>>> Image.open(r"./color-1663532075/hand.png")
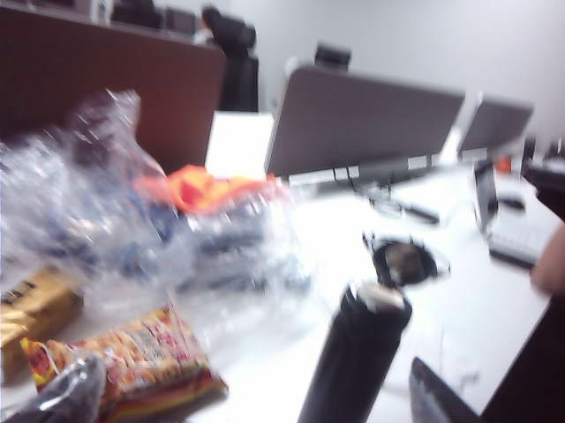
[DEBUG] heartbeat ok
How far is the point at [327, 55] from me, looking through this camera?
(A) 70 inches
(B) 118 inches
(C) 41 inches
(B)
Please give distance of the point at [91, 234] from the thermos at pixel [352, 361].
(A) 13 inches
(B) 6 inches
(A)
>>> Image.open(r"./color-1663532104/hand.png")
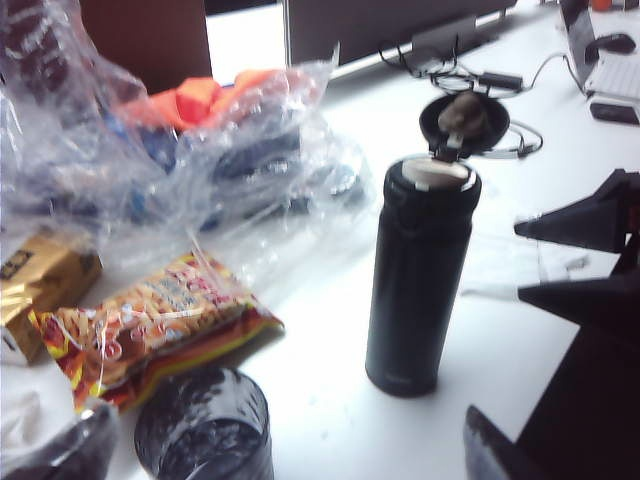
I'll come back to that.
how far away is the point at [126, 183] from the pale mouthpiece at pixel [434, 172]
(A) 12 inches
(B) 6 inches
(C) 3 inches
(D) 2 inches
(A)
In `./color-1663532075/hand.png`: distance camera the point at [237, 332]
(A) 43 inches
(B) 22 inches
(B)
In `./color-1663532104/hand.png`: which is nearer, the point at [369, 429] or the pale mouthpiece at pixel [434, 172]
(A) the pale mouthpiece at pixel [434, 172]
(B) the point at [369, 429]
(A)
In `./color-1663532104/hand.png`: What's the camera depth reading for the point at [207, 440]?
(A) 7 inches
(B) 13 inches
(B)
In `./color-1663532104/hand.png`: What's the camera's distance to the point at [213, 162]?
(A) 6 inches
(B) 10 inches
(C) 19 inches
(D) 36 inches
(C)
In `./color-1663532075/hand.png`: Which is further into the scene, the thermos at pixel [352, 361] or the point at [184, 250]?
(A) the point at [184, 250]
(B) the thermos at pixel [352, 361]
(A)
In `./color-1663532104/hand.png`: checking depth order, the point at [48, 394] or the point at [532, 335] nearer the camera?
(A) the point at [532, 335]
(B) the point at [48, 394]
(B)
